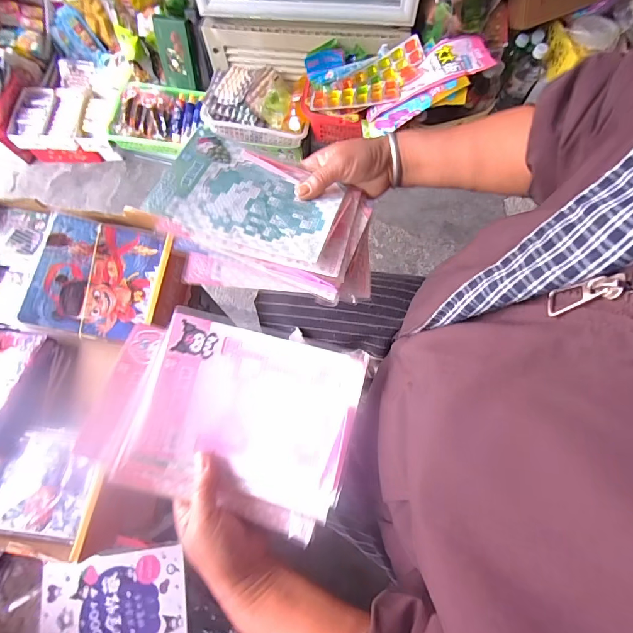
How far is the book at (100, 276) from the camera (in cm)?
44.8
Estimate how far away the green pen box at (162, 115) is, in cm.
101.1
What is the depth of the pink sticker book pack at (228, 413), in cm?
32.8
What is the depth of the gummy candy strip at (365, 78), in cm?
88.9
